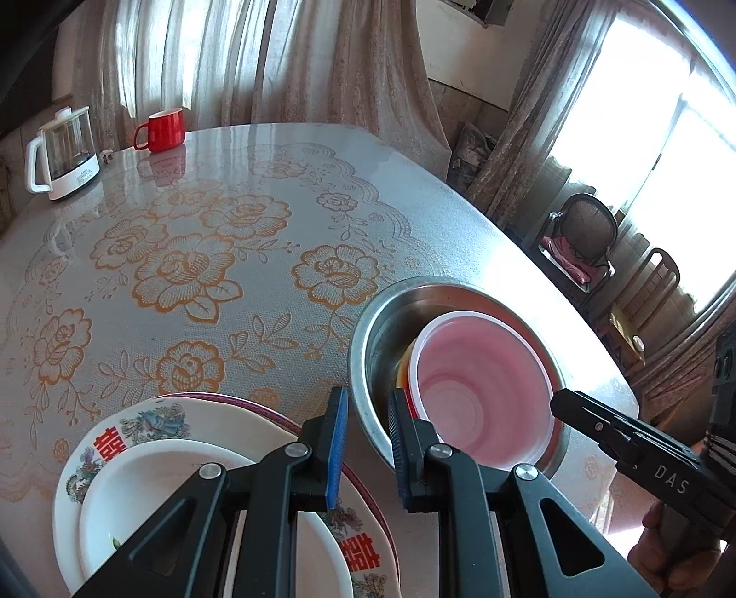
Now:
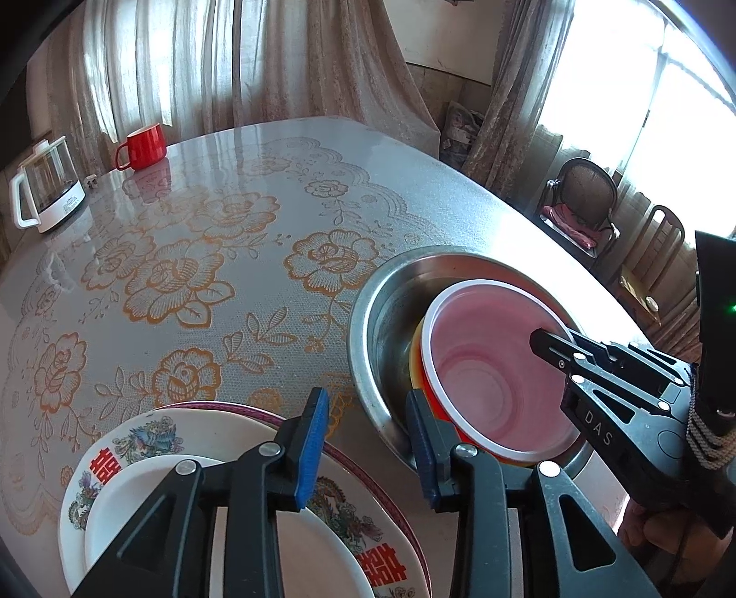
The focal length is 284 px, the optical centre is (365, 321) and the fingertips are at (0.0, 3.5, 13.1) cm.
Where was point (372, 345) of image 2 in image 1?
[368, 360]
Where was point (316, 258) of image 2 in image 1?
[322, 270]
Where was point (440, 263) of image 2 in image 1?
[436, 292]
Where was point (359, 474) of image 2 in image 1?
[345, 471]
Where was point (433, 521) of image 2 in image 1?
[401, 519]
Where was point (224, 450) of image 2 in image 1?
[229, 441]
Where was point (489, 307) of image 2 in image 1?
[476, 337]
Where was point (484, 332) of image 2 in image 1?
[467, 360]
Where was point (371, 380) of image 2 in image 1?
[366, 391]
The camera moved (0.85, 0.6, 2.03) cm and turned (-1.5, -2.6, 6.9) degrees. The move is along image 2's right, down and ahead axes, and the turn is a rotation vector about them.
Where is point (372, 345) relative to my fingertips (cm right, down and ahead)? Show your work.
In image 1: (368, 360)
Lens distortion: small
Corrected for the turn = (368, 360) rotated by (1.5, 2.6, -6.9) degrees = (385, 351)
Disparity in x = 385 - 372 = 13 px
Pixels from centre = 385 - 365 = 20 px
Depth = (focal length × move right - pixels from centre × move ahead) / disparity = (284 × 0.85 - 20 × 2.03) / 13 = (241.4 - 40.6) / 13 = 200.8 / 13 = 15.4 cm
Right of the camera = (x - centre x) × depth / focal length = (372 - 365) × 15.4 / 284 = 0.4 cm
Down from the camera = (y - centre y) × depth / focal length = (345 - 321) × 15.4 / 284 = 1.3 cm
From the fingertips = (right, down, depth) - fingertips = (0.4, 1.3, 15.4) - (0.0, 3.5, 13.1) = (0.4, -2.2, 2.3) cm
If I closed now, would that point be between the fingertips? no
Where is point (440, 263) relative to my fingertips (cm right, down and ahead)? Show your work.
In image 1: (436, 292)
Lens distortion: too large to triangulate
Estimated depth ≈ 19.2 cm
Right of the camera ≈ 5.3 cm
Down from the camera ≈ -4.1 cm
From the fingertips = (right, down, depth) - fingertips = (5.3, -4.1, 19.2) - (0.0, 3.5, 13.1) = (5.3, -7.6, 6.1) cm
If I closed now, would that point be between the fingertips? no
